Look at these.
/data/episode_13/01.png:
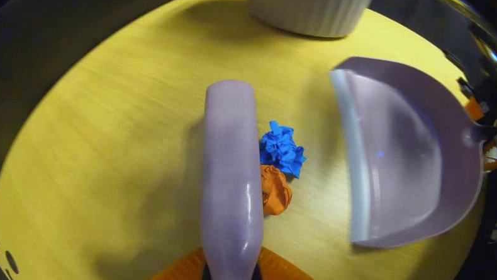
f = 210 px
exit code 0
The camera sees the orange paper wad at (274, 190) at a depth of 13.4 cm.
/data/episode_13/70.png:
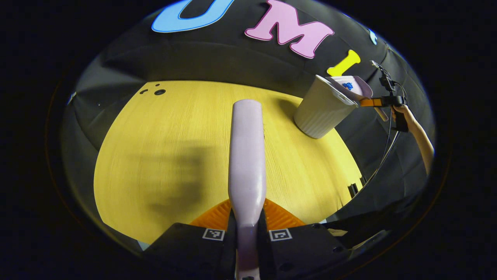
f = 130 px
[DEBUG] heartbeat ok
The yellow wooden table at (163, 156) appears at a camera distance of 26.2 cm.
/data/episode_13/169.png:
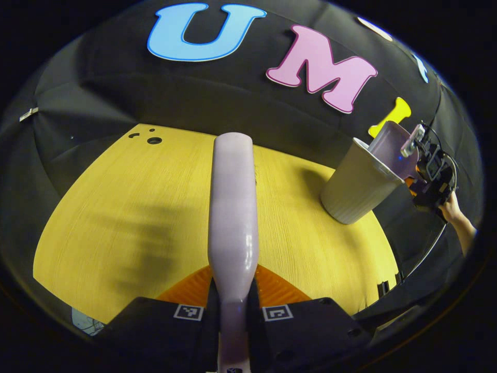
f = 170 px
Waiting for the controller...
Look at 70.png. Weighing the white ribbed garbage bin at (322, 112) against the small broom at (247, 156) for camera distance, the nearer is the small broom.
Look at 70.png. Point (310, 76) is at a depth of 53.4 cm.
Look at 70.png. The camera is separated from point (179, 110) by 37.1 cm.
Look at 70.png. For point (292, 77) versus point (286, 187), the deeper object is point (292, 77).
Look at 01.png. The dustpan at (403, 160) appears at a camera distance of 17.1 cm.
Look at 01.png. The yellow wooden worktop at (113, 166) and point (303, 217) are 18.6 cm apart.
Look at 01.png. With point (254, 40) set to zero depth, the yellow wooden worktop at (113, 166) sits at -7.5 cm.
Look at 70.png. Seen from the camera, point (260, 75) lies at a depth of 52.8 cm.
